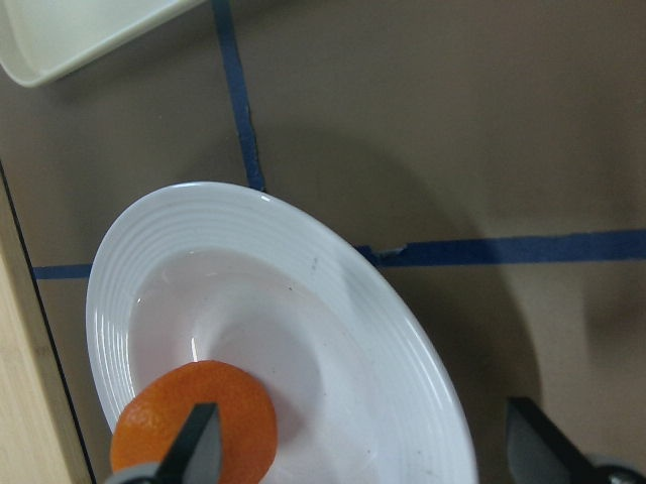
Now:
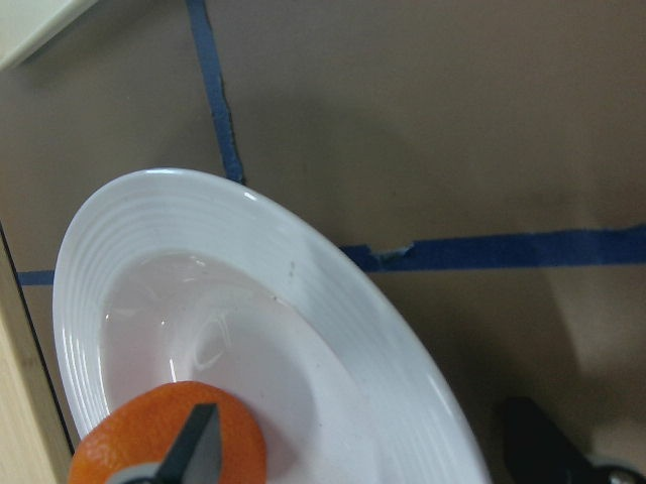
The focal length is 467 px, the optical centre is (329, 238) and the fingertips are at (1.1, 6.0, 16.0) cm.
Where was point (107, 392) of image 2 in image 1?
[133, 372]
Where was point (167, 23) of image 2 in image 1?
[200, 59]
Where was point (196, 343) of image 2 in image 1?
[215, 327]
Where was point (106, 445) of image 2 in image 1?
[149, 410]
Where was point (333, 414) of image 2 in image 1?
[337, 384]
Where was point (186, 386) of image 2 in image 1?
[209, 364]
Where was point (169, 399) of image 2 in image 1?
[197, 374]
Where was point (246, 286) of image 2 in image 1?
[265, 278]
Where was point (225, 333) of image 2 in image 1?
[242, 318]
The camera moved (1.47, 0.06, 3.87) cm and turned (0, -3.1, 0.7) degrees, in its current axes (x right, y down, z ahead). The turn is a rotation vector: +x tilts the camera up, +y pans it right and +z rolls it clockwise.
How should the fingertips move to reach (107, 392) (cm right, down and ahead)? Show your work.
Same point in image 1: (133, 372)
Lens distortion: small
Without the rotation = (133, 372) rotated by (0, 3.1, -0.7) degrees = (164, 371)
Disparity in x = 164 - 107 = 57 px
Pixels from centre = 164 - 329 = -165 px
Depth = (focal length * move right - pixels from centre * move ahead) / disparity = (467 * 1.47 - (-165) * 3.87) / 57 = (686.49 - (-638.55)) / 57 = 1325.04 / 57 = 23.2 cm
Right of the camera = (x - centre x) * depth / focal length = (107 - 329) * 23.2 / 467 = -11.0 cm
Down from the camera = (y - centre y) * depth / focal length = (392 - 238) * 23.2 / 467 = 7.7 cm
Offset = (right, down, depth) - fingertips = (-11.0, 7.7, 23.2) - (1.1, 6.0, 16.0) = (-12.1, 1.7, 7.2) cm
Between the fingers? no
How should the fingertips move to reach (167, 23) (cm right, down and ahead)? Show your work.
Same point in image 1: (200, 59)
Lens distortion: small
Without the rotation = (200, 59) rotated by (0, 3.1, -0.7) degrees = (225, 63)
Disparity in x = 225 - 167 = 58 px
Pixels from centre = 225 - 329 = -104 px
Depth = (focal length * move right - pixels from centre * move ahead) / disparity = (467 * 1.47 - (-104) * 3.87) / 58 = (686.49 - (-402.48)) / 58 = 1088.97 / 58 = 18.8 cm
Right of the camera = (x - centre x) * depth / focal length = (167 - 329) * 18.8 / 467 = -6.5 cm
Down from the camera = (y - centre y) * depth / focal length = (23 - 238) * 18.8 / 467 = -8.7 cm
Offset = (right, down, depth) - fingertips = (-6.5, -8.7, 18.8) - (1.1, 6.0, 16.0) = (-7.6, -14.7, 2.8) cm
Between the fingers? no
